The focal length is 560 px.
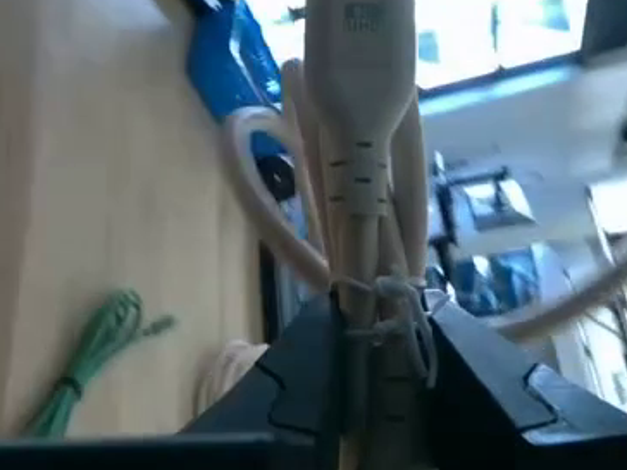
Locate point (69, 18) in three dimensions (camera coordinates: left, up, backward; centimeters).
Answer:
(15.6, 13.9, -35.8)

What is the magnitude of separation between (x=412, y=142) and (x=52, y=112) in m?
0.28

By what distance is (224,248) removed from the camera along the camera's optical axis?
20.10 inches

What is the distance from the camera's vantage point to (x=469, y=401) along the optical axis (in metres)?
0.07

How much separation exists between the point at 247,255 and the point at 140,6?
0.794 ft

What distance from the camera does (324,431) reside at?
6.3 centimetres

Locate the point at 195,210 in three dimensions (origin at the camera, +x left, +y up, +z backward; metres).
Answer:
(0.098, 0.020, -0.470)

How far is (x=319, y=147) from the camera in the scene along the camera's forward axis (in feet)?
0.33

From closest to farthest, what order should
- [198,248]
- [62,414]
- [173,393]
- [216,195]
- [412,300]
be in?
[412,300], [62,414], [173,393], [198,248], [216,195]

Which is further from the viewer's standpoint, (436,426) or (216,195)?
(216,195)

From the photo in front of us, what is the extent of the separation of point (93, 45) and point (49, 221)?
0.455 ft

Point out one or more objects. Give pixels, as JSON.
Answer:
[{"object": "bundled cream cable", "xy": [359, 167]}]

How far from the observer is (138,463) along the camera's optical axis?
0.115 ft

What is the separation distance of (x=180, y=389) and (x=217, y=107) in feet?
0.92

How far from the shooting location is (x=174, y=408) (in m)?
0.39

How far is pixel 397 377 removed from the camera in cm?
8.7

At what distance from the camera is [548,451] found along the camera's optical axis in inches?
2.14

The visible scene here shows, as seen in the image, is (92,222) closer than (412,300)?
No
